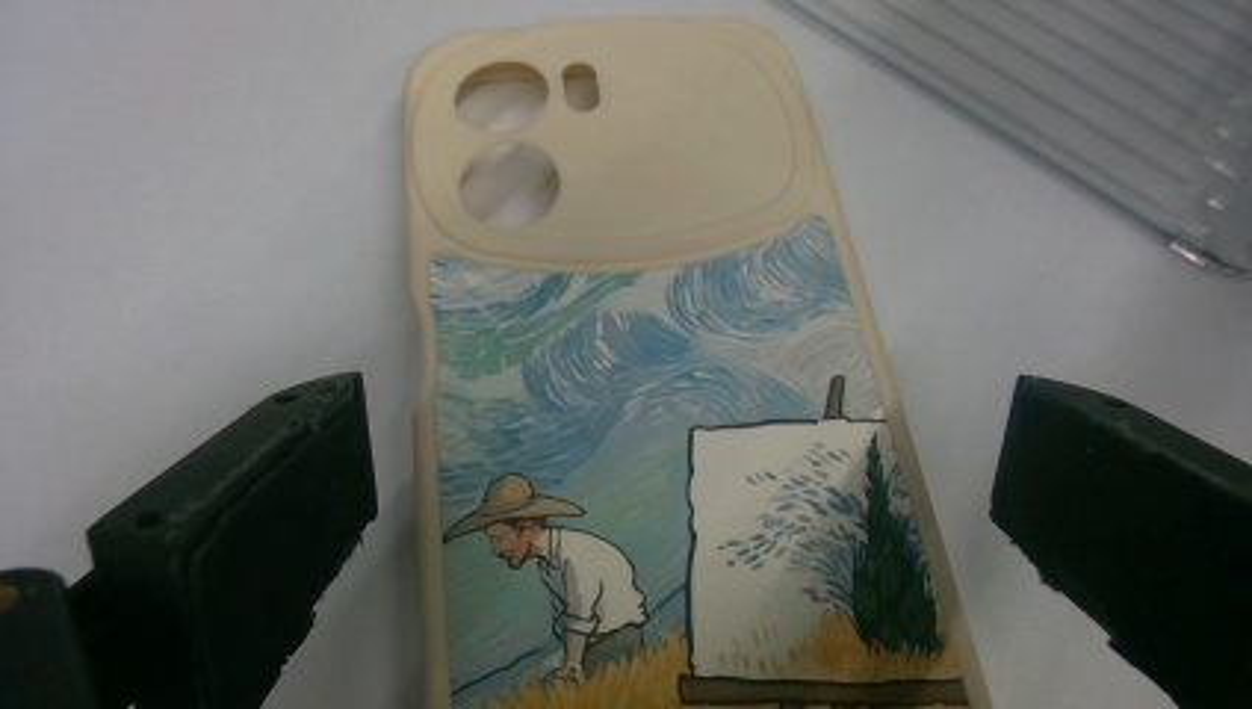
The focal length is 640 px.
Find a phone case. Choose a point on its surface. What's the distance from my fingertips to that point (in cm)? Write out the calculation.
Where the fingertips would meet: pixel (680, 397), depth ≈ 11.4 cm
Phone case: pixel (680, 547), depth ≈ 9.7 cm
Ahead = object depth - fingertip depth = 9.7 - 11.4 = -1.7 cm
Right of the fingertips ≈ -0.1 cm
Down from the fingertips ≈ 2.2 cm
Total distance = √(ahead² + right² + down²) = √((-1.7)² + (-0.1)² + 2.2²) = 2.8 cm
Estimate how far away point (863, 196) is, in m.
0.137
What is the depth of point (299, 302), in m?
0.122
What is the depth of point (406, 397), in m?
0.116
